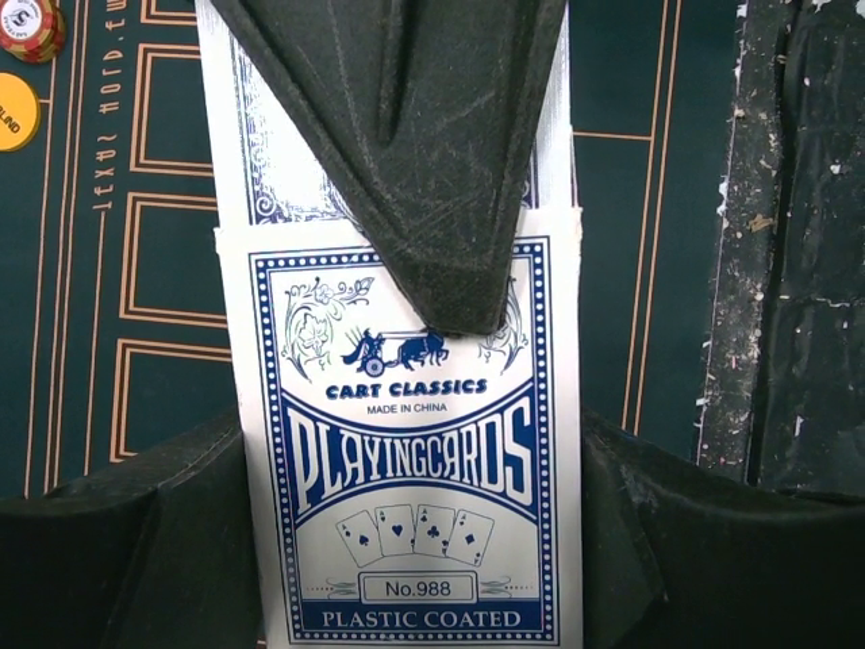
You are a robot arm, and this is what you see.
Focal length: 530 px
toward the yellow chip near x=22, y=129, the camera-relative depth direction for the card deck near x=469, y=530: farther
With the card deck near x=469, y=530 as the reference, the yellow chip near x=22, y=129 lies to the left in the picture.
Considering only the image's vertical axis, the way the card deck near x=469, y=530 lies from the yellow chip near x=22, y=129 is down.
